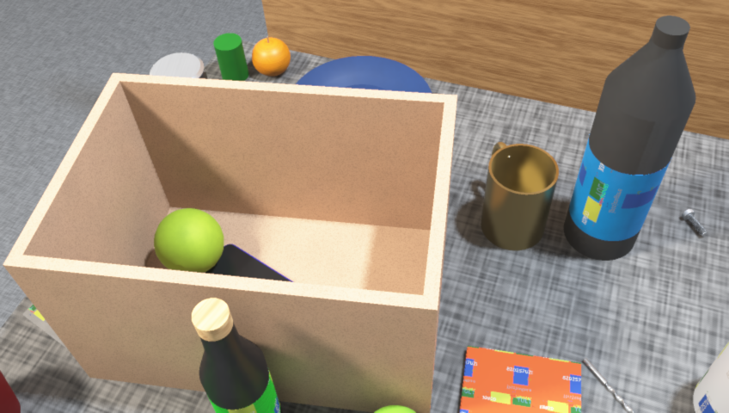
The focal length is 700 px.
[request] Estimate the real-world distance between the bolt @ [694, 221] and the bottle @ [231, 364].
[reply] 604 mm
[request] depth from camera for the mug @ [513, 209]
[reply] 806 mm
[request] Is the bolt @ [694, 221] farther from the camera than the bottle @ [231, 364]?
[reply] yes
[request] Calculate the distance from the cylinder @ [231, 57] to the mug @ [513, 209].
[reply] 501 mm
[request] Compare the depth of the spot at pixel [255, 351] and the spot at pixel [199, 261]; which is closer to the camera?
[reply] the spot at pixel [255, 351]
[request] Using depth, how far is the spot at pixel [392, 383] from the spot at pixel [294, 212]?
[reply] 300 mm
